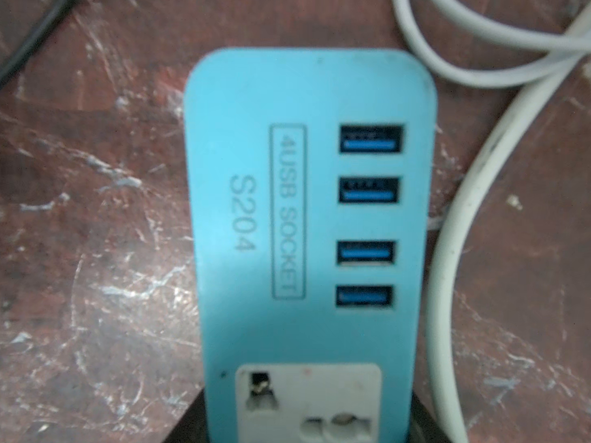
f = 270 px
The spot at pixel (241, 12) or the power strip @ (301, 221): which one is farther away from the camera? The spot at pixel (241, 12) is the more distant one.
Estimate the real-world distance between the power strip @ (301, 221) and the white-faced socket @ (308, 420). 0.046 meters or so.
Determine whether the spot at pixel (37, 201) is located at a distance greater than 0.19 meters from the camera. Nope.
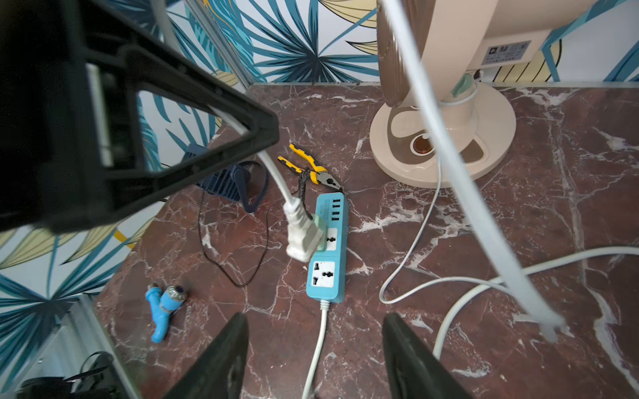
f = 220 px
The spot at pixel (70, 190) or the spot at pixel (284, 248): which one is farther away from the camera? The spot at pixel (284, 248) is the more distant one.
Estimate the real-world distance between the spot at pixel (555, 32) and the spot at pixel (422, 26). 0.349 meters or so.
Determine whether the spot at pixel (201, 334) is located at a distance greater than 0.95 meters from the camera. Nope.
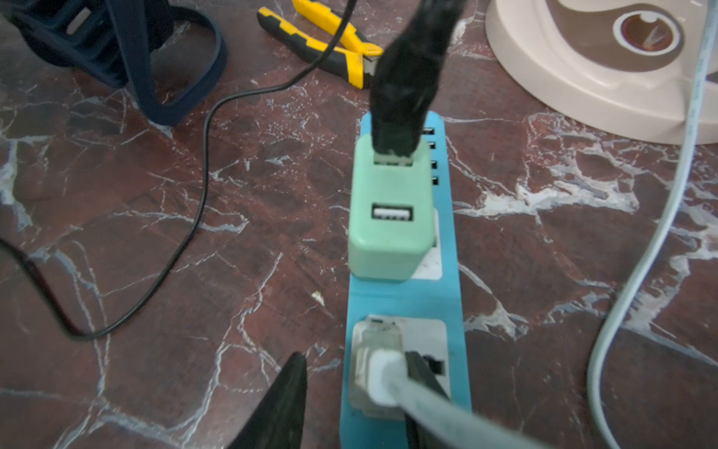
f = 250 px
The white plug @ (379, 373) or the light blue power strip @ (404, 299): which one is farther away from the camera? The light blue power strip is the more distant one.
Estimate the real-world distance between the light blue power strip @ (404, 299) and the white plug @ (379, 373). 0.039 meters or so.
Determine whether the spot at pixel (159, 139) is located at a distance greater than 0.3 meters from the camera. Nope.
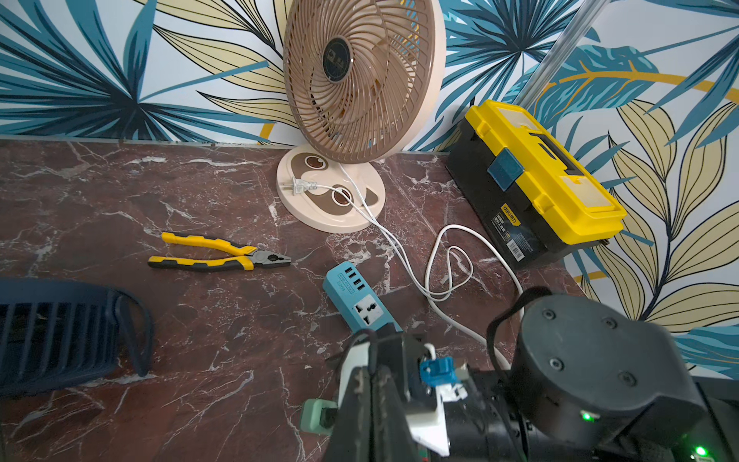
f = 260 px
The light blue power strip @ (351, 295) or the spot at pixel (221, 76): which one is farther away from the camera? The spot at pixel (221, 76) is the more distant one.
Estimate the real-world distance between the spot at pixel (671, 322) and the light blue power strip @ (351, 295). 0.670 meters or so.
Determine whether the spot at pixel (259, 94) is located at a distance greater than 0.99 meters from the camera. Nope.
